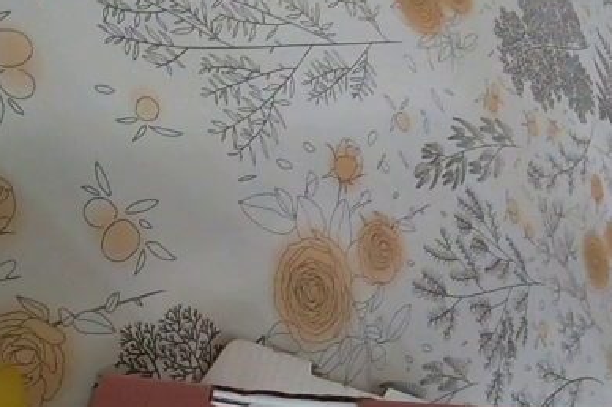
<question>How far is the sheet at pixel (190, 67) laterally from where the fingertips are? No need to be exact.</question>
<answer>It's 5 cm to the left.</answer>
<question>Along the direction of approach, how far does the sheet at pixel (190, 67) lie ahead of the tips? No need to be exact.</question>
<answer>The sheet at pixel (190, 67) is 13 cm ahead.</answer>
